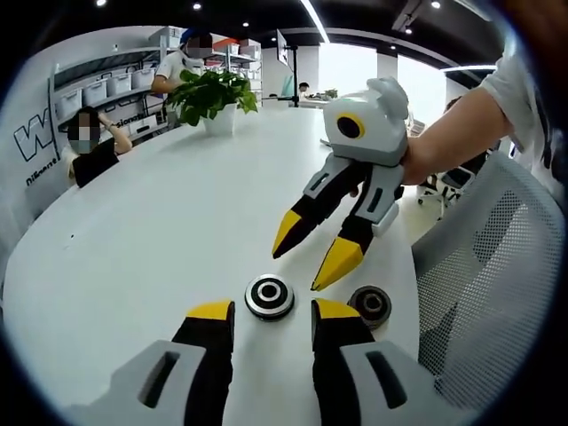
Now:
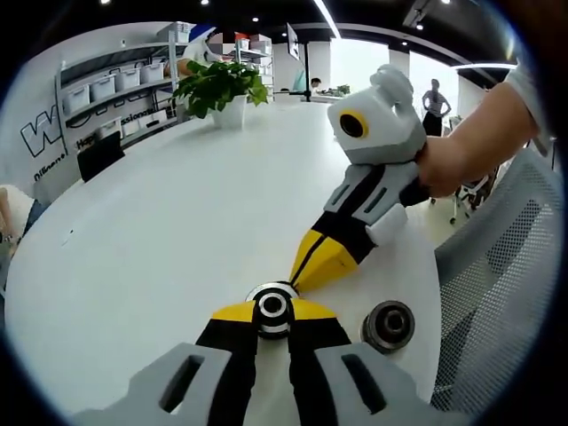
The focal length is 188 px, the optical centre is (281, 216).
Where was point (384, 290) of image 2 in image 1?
[364, 278]
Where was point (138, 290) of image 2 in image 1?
[146, 286]
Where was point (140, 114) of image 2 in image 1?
[131, 119]
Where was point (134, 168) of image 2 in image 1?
[130, 174]
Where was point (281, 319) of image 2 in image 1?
[278, 303]
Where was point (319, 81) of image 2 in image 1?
[307, 85]
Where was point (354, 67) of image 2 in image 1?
[342, 71]
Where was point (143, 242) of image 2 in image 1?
[147, 243]
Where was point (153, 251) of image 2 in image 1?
[157, 251]
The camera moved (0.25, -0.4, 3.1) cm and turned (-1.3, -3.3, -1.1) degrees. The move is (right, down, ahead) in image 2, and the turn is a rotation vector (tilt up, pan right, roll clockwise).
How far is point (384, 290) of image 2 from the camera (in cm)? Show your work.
Match in image 1: (364, 278)
Lens distortion: too large to triangulate
Depth by eye ~ 14.4 cm
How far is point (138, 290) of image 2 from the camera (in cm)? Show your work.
Match in image 1: (146, 286)
Lens distortion: too large to triangulate
Depth by eye ~ 14.2 cm
